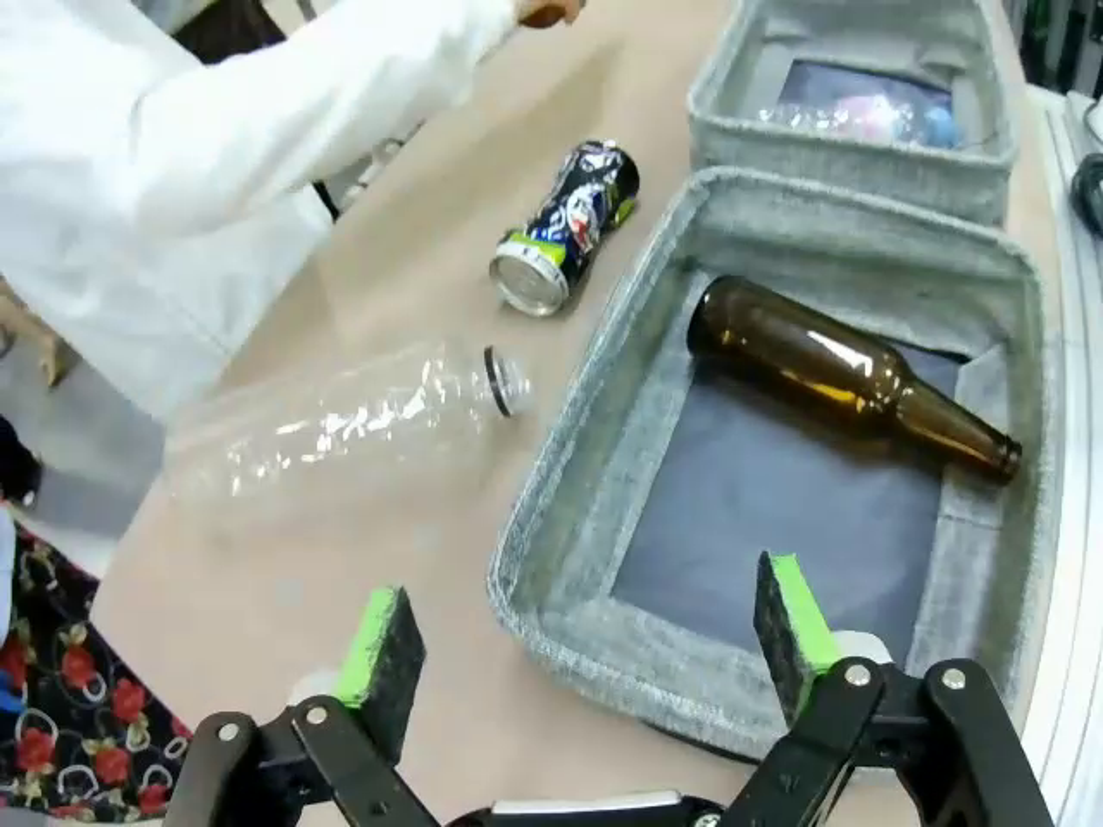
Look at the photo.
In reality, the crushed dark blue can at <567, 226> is five centimetres wide.
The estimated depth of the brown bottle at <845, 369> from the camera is thirty centimetres.
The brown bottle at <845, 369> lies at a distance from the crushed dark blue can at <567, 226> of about twenty centimetres.
